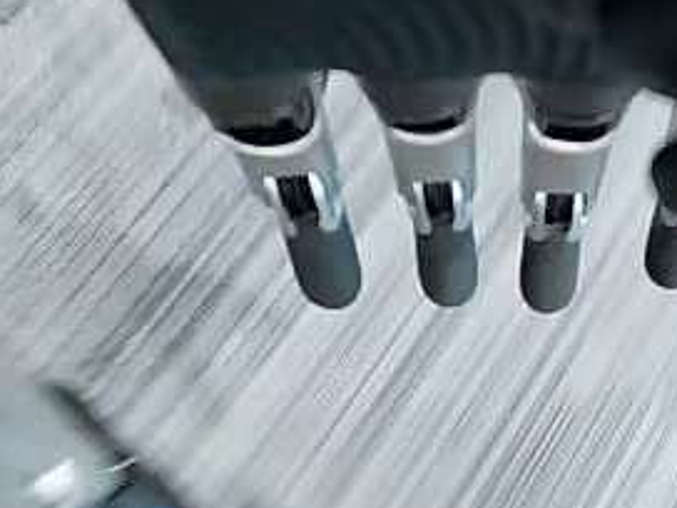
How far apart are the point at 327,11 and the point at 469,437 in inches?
22.61

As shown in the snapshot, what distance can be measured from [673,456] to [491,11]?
64.0 centimetres

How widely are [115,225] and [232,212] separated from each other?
3.35 inches

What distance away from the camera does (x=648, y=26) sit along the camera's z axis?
63mm

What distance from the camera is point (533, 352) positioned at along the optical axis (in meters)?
0.640

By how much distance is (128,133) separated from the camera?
650 mm

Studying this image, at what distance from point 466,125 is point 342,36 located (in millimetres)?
64

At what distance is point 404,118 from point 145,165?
0.527 metres

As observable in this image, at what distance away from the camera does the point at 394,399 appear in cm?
62.5

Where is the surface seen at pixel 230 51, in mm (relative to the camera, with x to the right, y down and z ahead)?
(-12, -23, 98)

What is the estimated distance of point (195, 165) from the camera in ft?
2.131

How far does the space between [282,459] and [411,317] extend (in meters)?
0.158

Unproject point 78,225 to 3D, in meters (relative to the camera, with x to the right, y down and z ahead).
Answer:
(-0.189, -0.017, 0.628)

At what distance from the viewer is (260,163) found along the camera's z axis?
14.2 centimetres

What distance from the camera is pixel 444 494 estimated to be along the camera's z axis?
61.0 cm

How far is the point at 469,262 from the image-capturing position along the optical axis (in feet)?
0.630

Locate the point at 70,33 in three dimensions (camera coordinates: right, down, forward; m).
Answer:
(-0.197, -0.162, 0.667)

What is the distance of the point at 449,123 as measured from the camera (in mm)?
146
